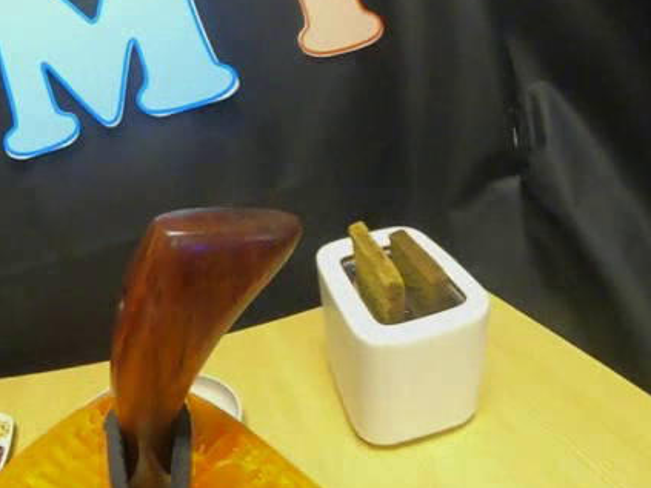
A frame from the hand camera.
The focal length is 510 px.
Prompt: Which sits further from the lens, pixel (211, 285) or pixel (397, 117)?
A: pixel (397, 117) B: pixel (211, 285)
Response: A

Prompt: What's the distance to pixel (139, 379) from the camera position?
A: 14.2 cm B: 10.1 cm
Response: B

Prompt: From where this photo was taken, how far away is pixel (276, 299)?
A: 130.3 cm B: 82.8 cm
Response: B

Prompt: Pixel (436, 345) closer than 90 cm to the lens?
A: Yes B: No
Response: A

Prompt: How far away from the viewer does pixel (325, 259) sit?
A: 52.3 cm B: 119.8 cm C: 181.3 cm D: 79.2 cm
Response: A

